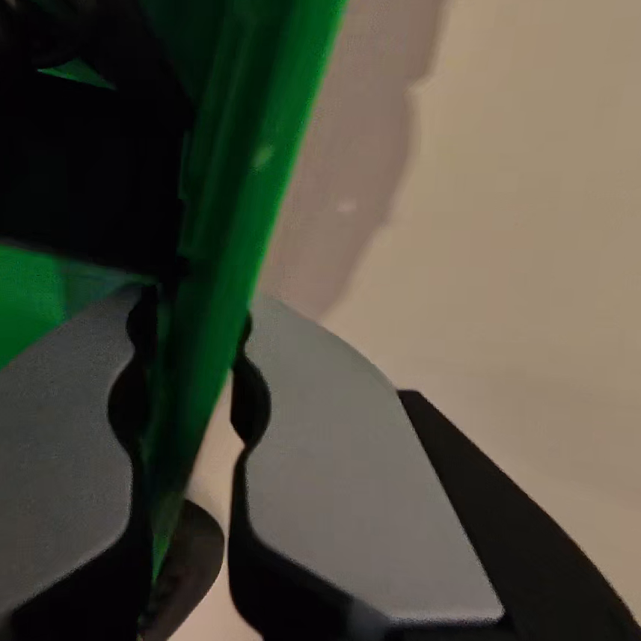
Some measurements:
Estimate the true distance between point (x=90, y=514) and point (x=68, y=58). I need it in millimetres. approx. 110 millimetres
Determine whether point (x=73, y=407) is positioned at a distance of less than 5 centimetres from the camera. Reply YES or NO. NO
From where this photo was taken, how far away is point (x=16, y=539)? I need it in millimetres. approx. 66 millimetres
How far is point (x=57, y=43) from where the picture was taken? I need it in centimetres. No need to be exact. approx. 13 centimetres
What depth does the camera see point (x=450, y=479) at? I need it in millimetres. approx. 86 millimetres
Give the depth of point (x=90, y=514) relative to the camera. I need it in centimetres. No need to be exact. approx. 7 centimetres
